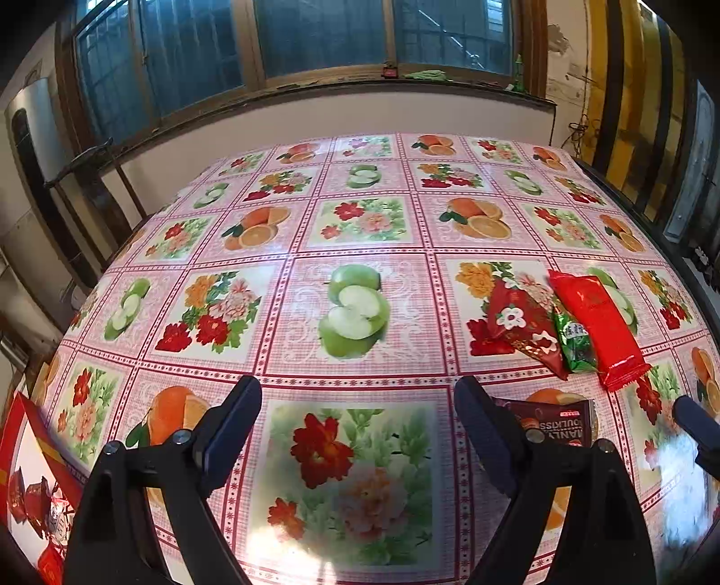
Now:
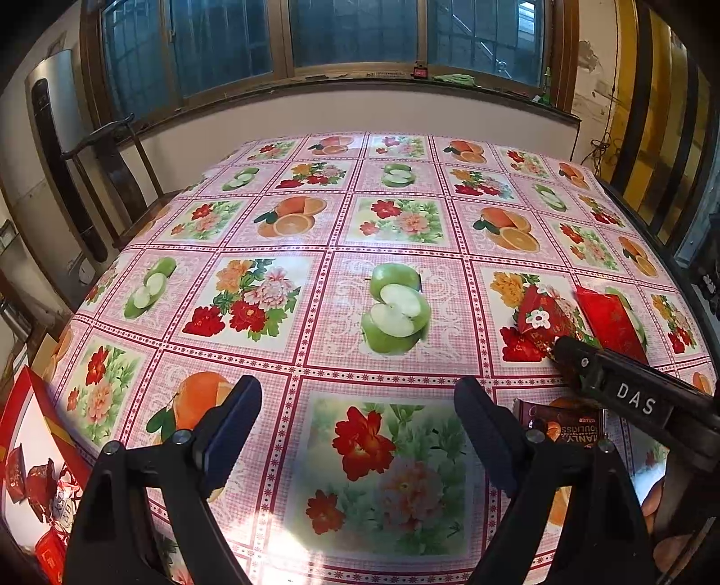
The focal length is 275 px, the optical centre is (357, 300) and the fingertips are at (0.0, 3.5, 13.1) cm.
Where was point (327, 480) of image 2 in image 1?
[286, 488]
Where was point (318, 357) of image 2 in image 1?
[277, 365]
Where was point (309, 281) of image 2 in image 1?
[270, 290]
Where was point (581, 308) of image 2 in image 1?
[558, 292]
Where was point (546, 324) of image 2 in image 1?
[518, 313]
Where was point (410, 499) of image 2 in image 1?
[372, 507]
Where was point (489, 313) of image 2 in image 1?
[455, 307]
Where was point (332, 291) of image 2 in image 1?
[291, 298]
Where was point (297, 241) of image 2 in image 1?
[260, 252]
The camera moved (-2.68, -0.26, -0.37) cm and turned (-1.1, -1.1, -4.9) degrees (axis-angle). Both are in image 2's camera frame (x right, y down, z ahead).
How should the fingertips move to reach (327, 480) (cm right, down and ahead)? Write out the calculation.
In image 1: (286, 488)
Lens distortion: too large to triangulate
Estimated depth ~ 12.2 cm
Right of the camera ~ -1.6 cm
Down from the camera ~ 9.5 cm
Offset = (right, down, depth) - fingertips = (-1.6, 9.5, 12.2) - (0.0, 3.5, 13.1) = (-1.6, 6.0, -0.9) cm
Between the fingers? no
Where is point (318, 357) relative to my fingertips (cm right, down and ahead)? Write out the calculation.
In image 1: (277, 365)
Lens distortion: too large to triangulate
Estimated depth ~ 17.4 cm
Right of the camera = (x - centre x) * depth / focal length = (318 - 357) * 17.4 / 275 = -2.5 cm
Down from the camera = (y - centre y) * depth / focal length = (357 - 300) * 17.4 / 275 = 3.6 cm
Offset = (right, down, depth) - fingertips = (-2.5, 3.6, 17.4) - (0.0, 3.5, 13.1) = (-2.5, 0.1, 4.3) cm
Between the fingers? no
